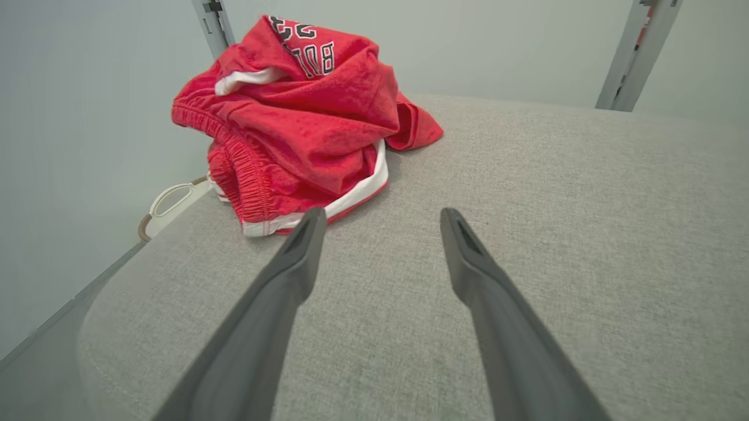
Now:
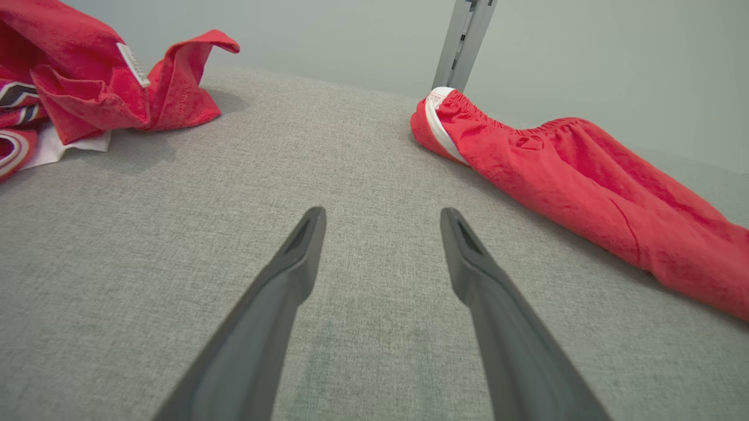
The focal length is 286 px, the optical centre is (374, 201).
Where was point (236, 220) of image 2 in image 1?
[494, 213]
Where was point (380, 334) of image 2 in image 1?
[656, 313]
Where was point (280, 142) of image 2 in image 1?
[501, 153]
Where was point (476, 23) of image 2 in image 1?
[654, 28]
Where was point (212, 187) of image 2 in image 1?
[464, 188]
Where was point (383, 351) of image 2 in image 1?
[663, 327]
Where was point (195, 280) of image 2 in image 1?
hidden
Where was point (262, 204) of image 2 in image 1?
[509, 202]
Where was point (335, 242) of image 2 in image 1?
[586, 235]
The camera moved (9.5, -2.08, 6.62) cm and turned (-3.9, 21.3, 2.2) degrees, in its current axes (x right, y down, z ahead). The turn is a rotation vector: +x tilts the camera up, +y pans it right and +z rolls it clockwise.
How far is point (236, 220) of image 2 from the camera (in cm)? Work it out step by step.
Same point in image 1: (494, 213)
Lens distortion: small
Corrected for the turn = (494, 213) rotated by (3.9, -21.3, -2.2) degrees = (381, 191)
Shift in x = 381 - 236 = 145 px
Pixels from centre = 381 - 374 = 7 px
Depth = (focal length * move right - pixels from centre * move ahead) / shift = (286 * 9.5 - 7 * 6.62) / 145 = (2717 - 46.34) / 145 = 2670.66 / 145 = 18.4 cm
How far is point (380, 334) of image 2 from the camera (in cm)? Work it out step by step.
Same point in image 1: (656, 313)
Lens distortion: too large to triangulate
Estimated depth ~ 14.8 cm
